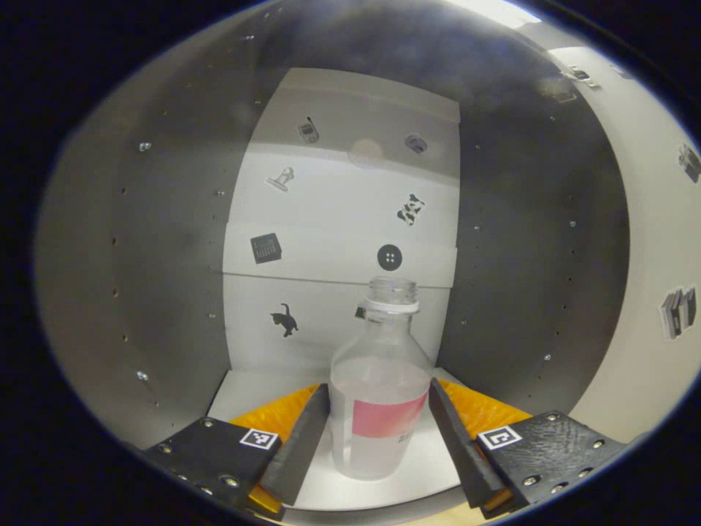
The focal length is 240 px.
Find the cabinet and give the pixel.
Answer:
[169,255]

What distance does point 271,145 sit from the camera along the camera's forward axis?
0.971 feet

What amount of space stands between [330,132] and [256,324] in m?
0.344

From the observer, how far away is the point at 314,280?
12.51 inches

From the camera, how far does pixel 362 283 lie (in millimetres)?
329

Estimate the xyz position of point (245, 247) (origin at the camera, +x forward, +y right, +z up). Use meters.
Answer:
(0.300, -0.146, 0.025)

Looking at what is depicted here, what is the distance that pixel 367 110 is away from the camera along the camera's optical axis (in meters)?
0.320

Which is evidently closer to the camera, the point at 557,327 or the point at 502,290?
the point at 557,327

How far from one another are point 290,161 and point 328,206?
0.097 meters

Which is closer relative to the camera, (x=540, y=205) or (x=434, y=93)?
(x=540, y=205)

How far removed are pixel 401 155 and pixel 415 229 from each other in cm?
14.2

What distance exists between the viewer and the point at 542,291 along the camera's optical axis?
0.187m

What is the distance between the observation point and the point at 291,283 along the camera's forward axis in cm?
31.3

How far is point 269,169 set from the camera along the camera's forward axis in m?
0.299

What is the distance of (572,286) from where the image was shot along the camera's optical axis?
0.491ft

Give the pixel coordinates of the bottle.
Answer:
(380, 380)

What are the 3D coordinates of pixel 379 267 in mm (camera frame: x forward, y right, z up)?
(332, 41, -7)

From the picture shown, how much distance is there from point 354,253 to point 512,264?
213 mm

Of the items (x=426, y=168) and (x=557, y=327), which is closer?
(x=557, y=327)
